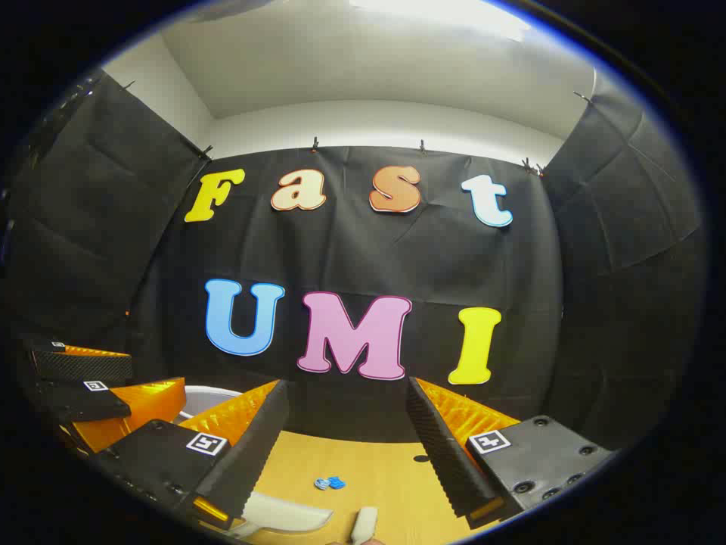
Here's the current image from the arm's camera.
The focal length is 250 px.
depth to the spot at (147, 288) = 0.767 m.
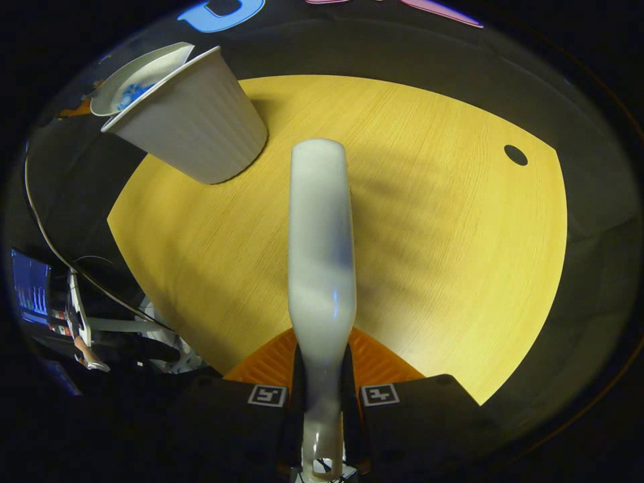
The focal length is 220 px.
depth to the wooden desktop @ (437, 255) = 0.177 m.
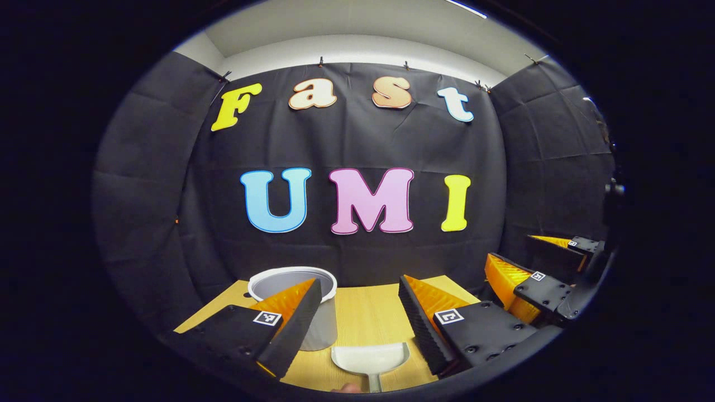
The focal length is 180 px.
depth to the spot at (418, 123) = 0.452 m.
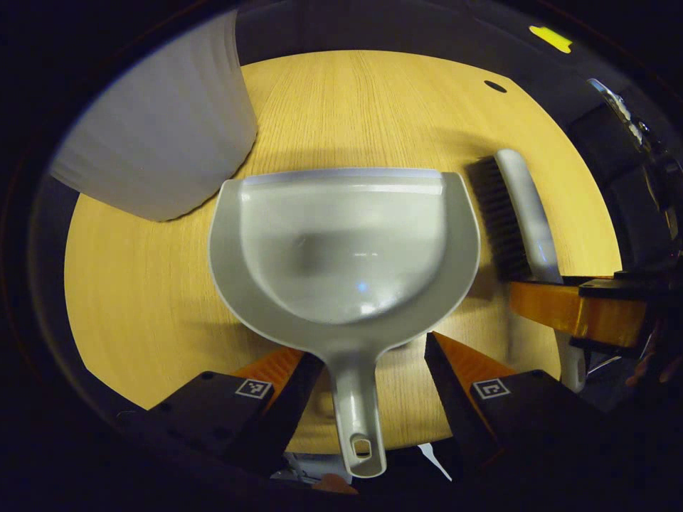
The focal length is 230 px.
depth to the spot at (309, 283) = 0.143 m.
